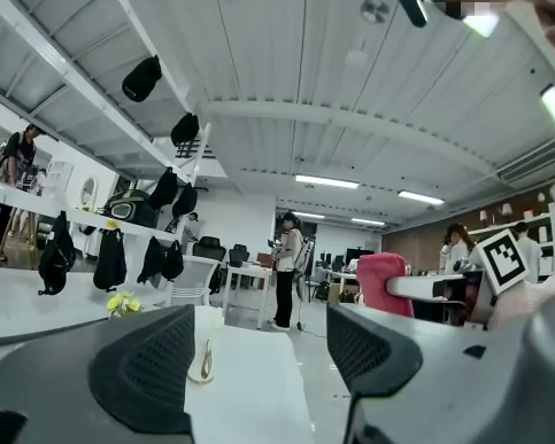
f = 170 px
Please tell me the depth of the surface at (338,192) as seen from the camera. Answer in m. The surface at (338,192) sits about 4.632 m away.
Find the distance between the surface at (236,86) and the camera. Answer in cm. 183.0 cm.
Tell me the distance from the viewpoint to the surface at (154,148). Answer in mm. The depth is 751 mm.
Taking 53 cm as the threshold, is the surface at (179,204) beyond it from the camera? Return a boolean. true
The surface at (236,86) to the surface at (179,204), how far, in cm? About 180.4 cm apart.
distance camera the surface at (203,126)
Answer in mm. Roughly 2352 mm from the viewpoint.
